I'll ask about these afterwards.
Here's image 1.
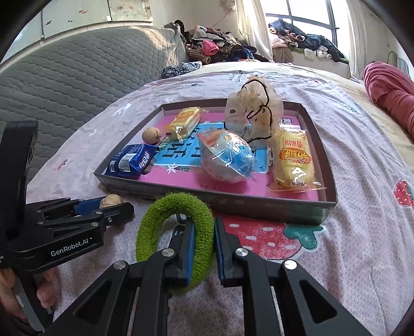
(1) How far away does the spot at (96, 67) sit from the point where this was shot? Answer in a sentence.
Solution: The spot at (96, 67) has a depth from the camera of 51.2 cm.
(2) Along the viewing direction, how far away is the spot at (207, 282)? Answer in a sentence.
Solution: In this image, the depth of the spot at (207, 282) is roughly 10.4 cm.
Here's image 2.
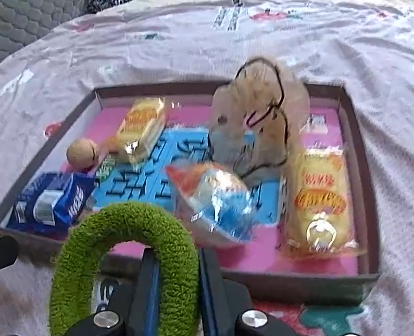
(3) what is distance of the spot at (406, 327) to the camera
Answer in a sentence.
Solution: The range from the camera to the spot at (406, 327) is 15.0 cm.
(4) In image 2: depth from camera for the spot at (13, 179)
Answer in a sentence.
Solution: The spot at (13, 179) lies at roughly 31.1 cm from the camera.
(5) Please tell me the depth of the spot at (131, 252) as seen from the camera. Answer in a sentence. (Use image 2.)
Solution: The z-distance from the camera to the spot at (131, 252) is 22.8 cm.
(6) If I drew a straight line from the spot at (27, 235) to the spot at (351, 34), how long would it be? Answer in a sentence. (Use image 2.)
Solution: distance from the spot at (27, 235) to the spot at (351, 34) is roughly 55.2 cm
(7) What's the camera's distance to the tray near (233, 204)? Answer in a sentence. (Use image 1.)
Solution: Seen from the camera, the tray near (233, 204) lies at a depth of 13.7 cm.
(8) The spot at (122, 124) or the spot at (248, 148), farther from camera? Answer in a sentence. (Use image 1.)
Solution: Measured from the camera, the farther of the spot at (122, 124) and the spot at (248, 148) is the spot at (122, 124).
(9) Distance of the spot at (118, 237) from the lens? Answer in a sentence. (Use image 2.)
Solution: The depth of the spot at (118, 237) is 12.1 cm.
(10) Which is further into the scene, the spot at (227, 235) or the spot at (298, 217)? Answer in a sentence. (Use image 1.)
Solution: Comparing the spot at (227, 235) with the spot at (298, 217), the object at greater depth is the spot at (298, 217).
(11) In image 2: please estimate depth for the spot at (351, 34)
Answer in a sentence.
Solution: Along the camera's viewing axis, the spot at (351, 34) is 48.2 cm out.
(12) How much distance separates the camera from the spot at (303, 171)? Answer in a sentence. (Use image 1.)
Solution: Seen from the camera, the spot at (303, 171) lies at a depth of 13.1 cm.
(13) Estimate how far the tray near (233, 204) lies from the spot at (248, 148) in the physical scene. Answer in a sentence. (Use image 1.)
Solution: The actual distance between the spot at (248, 148) and the tray near (233, 204) is close to 5.7 cm.
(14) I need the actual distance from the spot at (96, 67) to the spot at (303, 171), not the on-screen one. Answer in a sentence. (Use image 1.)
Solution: The straight-line distance between the spot at (96, 67) and the spot at (303, 171) is 94.9 cm.
